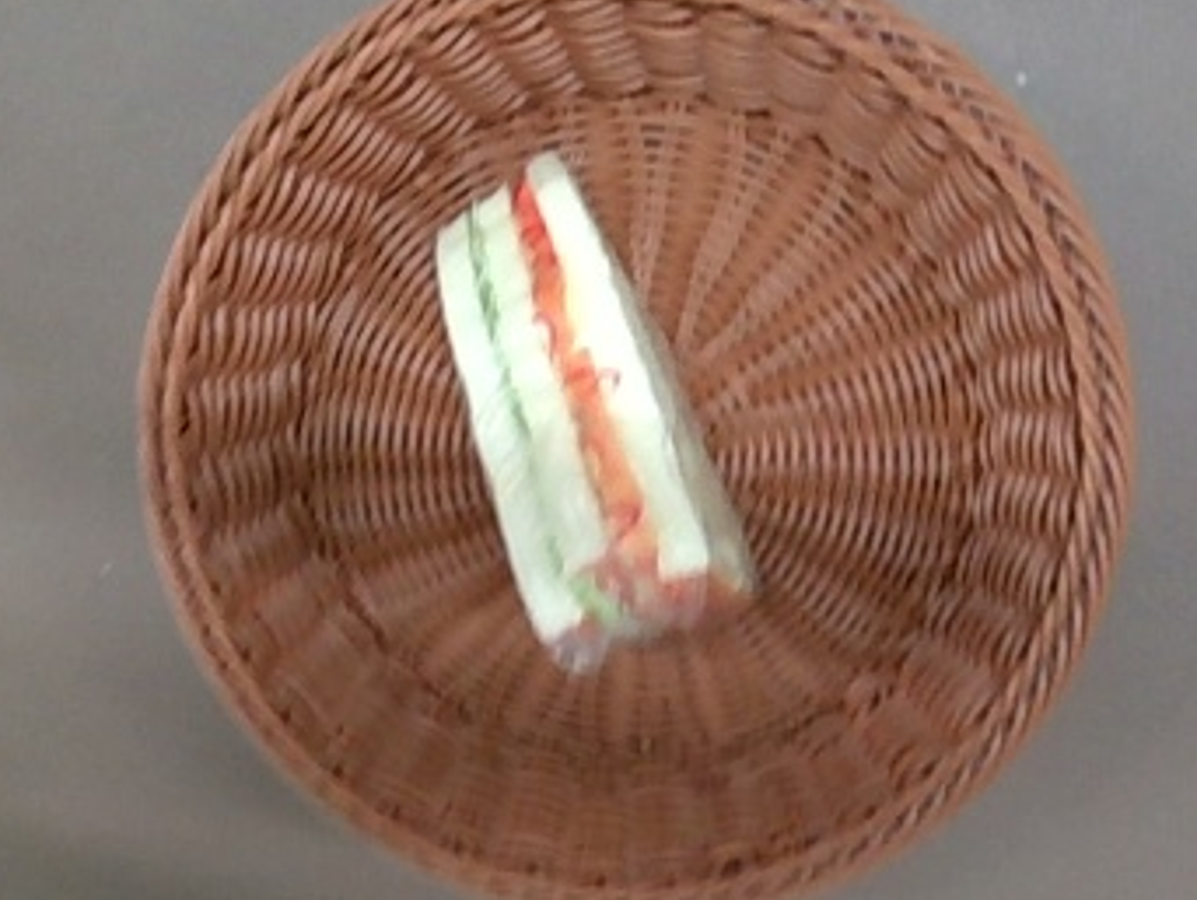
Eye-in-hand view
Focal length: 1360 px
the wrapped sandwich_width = 5.6 centimeters
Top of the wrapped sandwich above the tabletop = 13.2 centimeters
